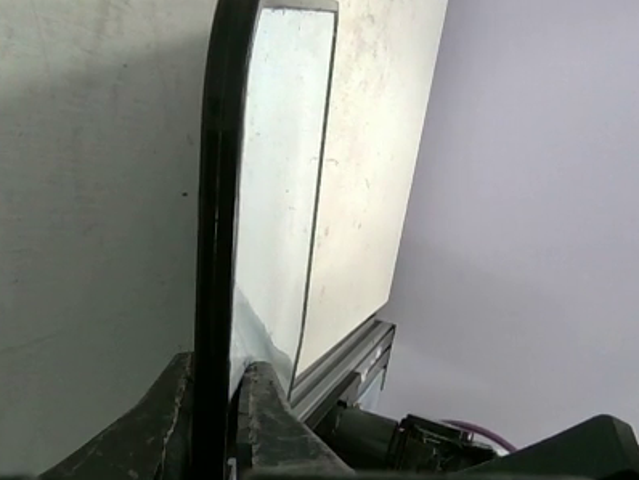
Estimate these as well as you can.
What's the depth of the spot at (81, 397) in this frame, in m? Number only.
0.199
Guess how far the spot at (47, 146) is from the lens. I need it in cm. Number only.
16.4
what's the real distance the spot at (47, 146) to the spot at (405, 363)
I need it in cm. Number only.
72.6
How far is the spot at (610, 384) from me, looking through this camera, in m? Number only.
0.774
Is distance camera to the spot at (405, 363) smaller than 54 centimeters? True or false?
false
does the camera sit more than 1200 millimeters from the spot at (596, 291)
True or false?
false
